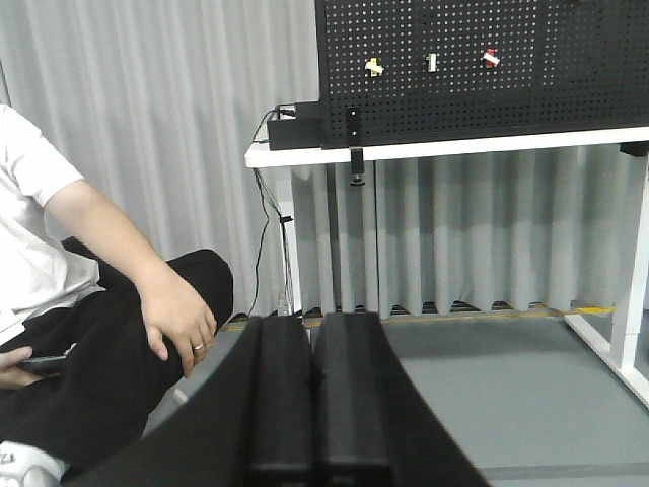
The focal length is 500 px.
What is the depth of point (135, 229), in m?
0.850
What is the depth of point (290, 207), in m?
1.429
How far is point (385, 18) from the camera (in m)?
1.061
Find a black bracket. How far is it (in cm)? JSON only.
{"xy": [355, 142], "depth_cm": 114.1}
